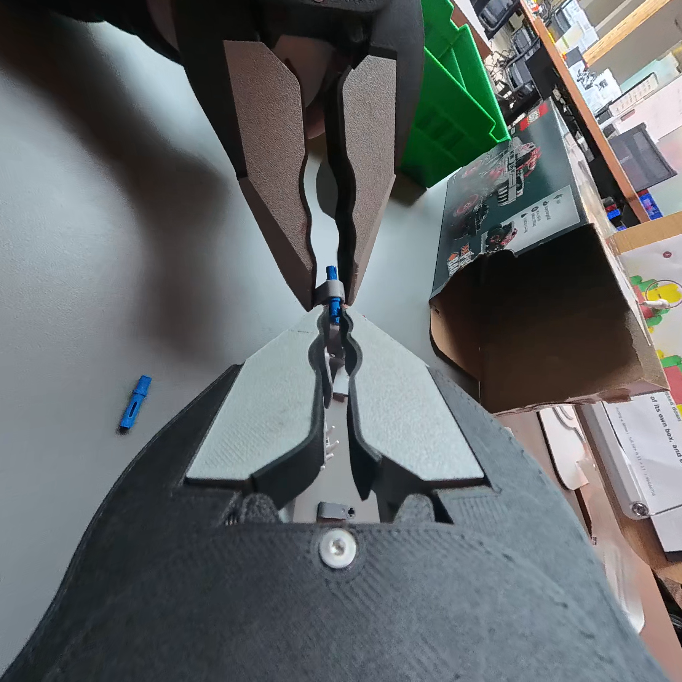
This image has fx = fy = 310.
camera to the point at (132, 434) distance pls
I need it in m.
It's roughly 0.138 meters from the lens.
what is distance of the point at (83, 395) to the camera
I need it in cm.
Looks like 13.1 centimeters.
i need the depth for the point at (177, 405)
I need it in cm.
Looks like 15.2 centimeters.
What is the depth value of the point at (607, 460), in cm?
About 30.8 centimeters from the camera.
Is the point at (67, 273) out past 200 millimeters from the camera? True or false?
false
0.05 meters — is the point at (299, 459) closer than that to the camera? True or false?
false
